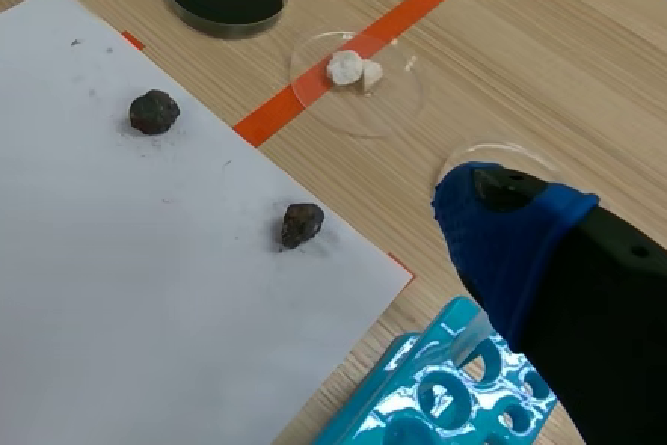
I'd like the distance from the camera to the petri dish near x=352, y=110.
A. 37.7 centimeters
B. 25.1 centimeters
A
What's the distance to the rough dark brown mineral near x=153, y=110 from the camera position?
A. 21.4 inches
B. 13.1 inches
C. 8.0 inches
B
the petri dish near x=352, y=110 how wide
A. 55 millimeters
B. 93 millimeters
B
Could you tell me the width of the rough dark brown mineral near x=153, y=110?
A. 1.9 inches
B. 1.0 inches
B
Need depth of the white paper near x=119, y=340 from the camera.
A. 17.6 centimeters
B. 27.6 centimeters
B
